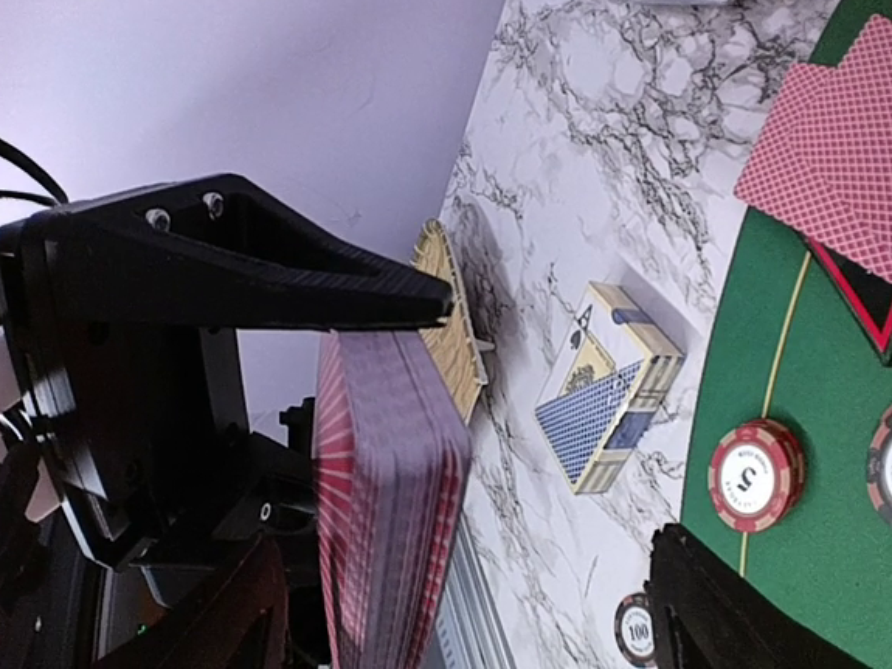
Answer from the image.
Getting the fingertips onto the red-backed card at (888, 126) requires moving one hundred thirty-six millimetres to the right, seventy-nine millimetres up and seventy-seven millimetres forward.
